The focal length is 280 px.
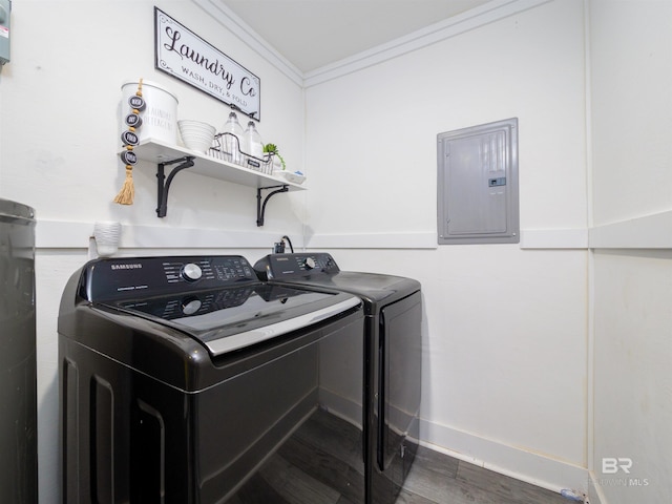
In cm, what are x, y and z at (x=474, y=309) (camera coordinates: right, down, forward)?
(75, 31, 155)

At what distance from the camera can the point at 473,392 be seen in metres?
1.55

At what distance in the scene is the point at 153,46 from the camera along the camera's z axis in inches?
48.9

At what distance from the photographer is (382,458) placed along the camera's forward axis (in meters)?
1.11

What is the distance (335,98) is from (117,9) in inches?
49.2

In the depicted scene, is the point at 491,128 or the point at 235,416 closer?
the point at 235,416

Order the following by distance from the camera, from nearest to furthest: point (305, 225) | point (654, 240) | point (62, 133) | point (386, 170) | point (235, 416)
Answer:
1. point (235, 416)
2. point (654, 240)
3. point (62, 133)
4. point (386, 170)
5. point (305, 225)

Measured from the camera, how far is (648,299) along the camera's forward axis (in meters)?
0.83

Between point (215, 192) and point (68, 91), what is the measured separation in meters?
0.65

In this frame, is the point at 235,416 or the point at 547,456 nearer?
the point at 235,416

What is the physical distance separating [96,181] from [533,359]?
208 cm

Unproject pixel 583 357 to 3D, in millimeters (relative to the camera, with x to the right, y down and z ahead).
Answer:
(1147, 490, 1320)

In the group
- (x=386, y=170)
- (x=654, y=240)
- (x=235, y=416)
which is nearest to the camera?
(x=235, y=416)

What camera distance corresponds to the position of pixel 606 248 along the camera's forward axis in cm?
113

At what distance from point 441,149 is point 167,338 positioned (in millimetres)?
1621

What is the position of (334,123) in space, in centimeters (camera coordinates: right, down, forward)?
(-1, -92, 203)

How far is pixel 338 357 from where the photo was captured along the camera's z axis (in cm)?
86

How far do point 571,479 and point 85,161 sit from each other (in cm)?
246

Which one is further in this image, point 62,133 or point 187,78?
point 187,78

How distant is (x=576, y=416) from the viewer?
52.4 inches

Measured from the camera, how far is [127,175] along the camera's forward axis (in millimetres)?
1063

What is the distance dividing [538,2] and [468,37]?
0.32 meters

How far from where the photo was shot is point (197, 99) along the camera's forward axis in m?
1.42
